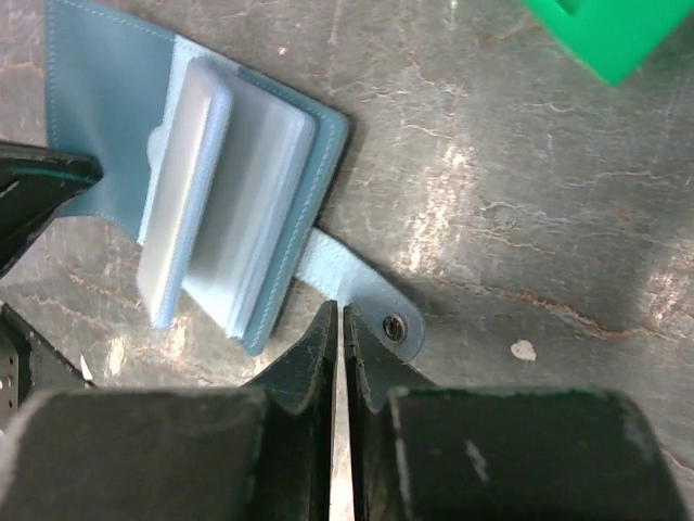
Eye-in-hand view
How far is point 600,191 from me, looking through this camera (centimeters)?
11.3 cm.
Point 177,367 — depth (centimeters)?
22.4 cm.
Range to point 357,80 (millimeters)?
146 mm.
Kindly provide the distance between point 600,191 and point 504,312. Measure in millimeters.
43 mm.
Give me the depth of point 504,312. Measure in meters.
0.131 m.
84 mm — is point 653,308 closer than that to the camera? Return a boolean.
False
